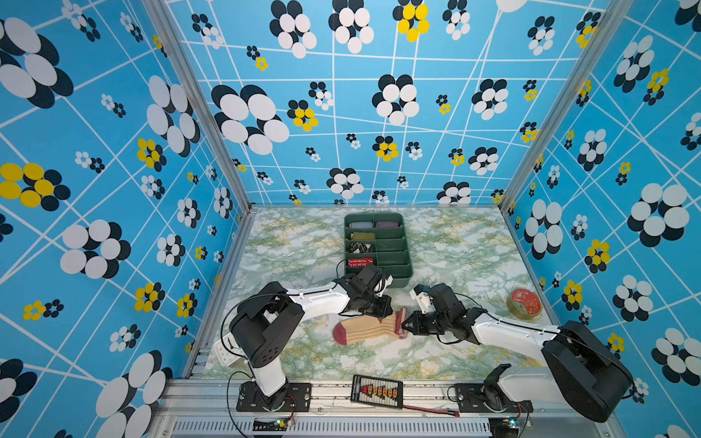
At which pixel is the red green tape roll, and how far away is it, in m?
(526, 301), 0.895 m
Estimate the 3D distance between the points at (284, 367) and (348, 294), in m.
0.364
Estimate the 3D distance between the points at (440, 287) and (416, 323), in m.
0.128
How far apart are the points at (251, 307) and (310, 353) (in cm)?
41.5
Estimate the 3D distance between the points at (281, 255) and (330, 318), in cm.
33.3
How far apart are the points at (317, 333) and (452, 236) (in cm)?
65.6
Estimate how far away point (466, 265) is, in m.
1.029
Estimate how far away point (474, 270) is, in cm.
101.3
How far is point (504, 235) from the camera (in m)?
1.119
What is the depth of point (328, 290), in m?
0.605
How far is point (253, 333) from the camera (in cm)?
47.2
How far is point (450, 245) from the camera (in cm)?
108.8
